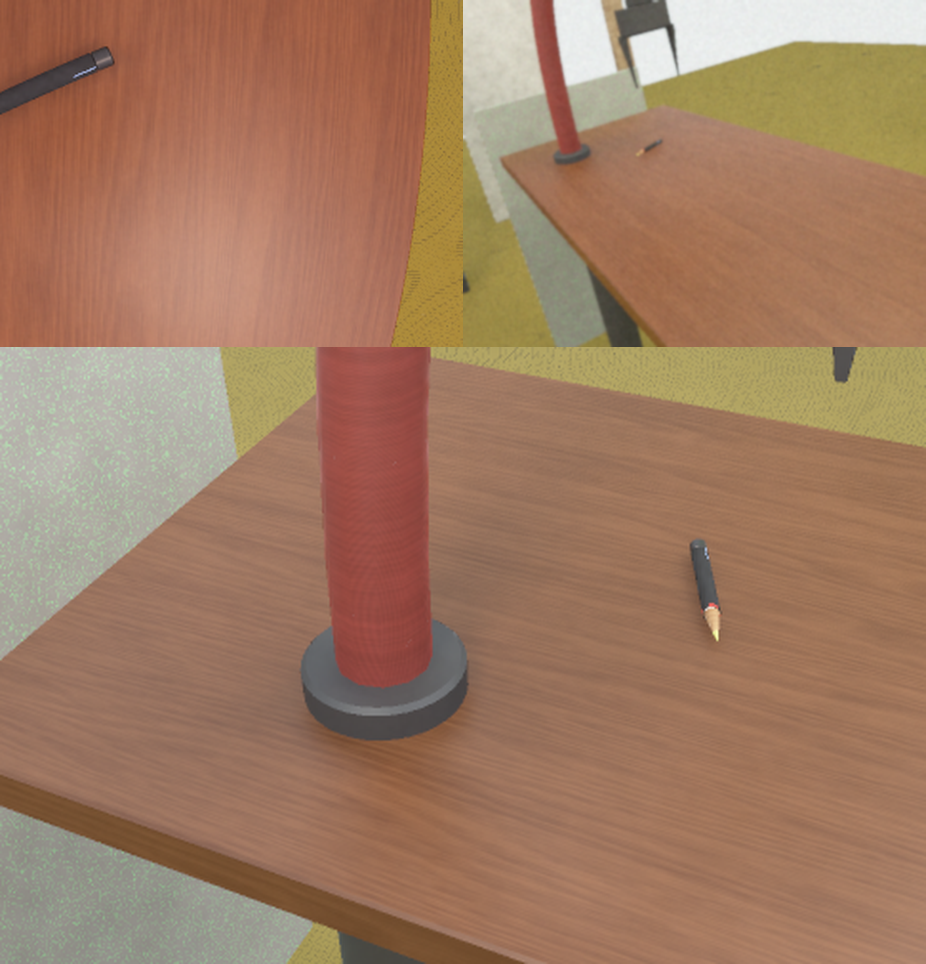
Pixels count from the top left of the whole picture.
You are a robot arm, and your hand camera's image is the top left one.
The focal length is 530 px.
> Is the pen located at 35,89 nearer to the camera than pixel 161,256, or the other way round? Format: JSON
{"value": "pen located at 35,89"}
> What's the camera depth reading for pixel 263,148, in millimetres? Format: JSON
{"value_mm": 286}
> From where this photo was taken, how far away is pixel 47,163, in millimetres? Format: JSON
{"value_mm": 259}
